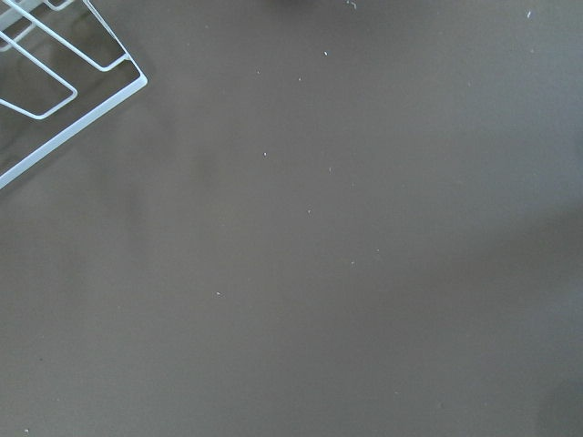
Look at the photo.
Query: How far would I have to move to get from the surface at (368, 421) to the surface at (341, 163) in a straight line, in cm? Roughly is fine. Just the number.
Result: 23
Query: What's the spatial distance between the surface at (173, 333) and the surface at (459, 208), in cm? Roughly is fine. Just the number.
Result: 28
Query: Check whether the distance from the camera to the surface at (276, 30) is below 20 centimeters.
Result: no
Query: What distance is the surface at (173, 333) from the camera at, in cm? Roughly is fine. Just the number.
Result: 38
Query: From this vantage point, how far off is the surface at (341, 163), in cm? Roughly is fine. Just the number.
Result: 39
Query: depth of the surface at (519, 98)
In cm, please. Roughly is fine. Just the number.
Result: 39
